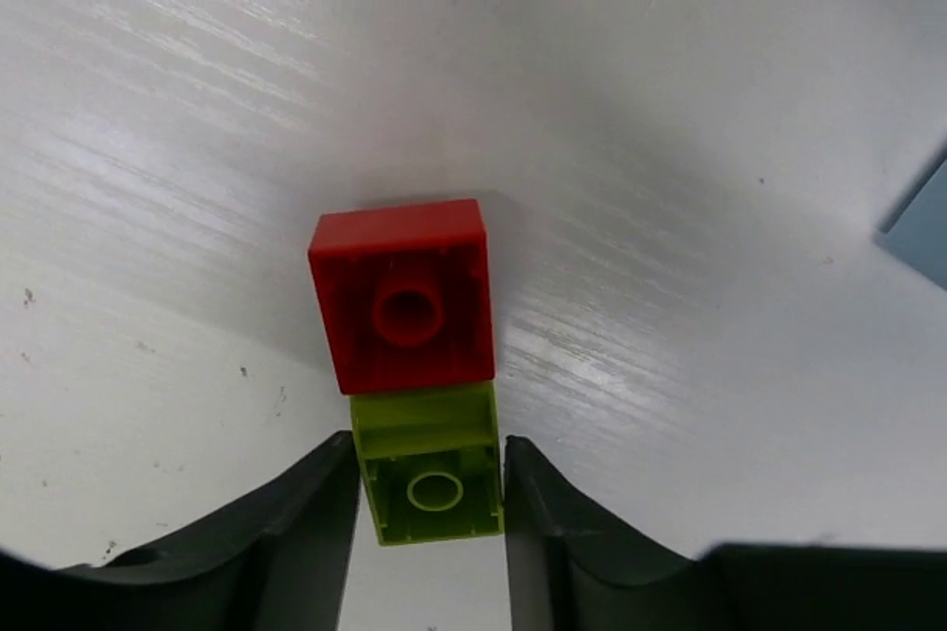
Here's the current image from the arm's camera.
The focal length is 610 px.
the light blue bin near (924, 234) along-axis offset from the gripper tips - 1.3in
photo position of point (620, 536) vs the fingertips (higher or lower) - lower
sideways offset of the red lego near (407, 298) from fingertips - left by 0.1in
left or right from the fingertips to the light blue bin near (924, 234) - right
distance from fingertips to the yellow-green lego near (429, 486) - 0.4in
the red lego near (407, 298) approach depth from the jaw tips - 0.3in
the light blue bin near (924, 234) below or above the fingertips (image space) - above
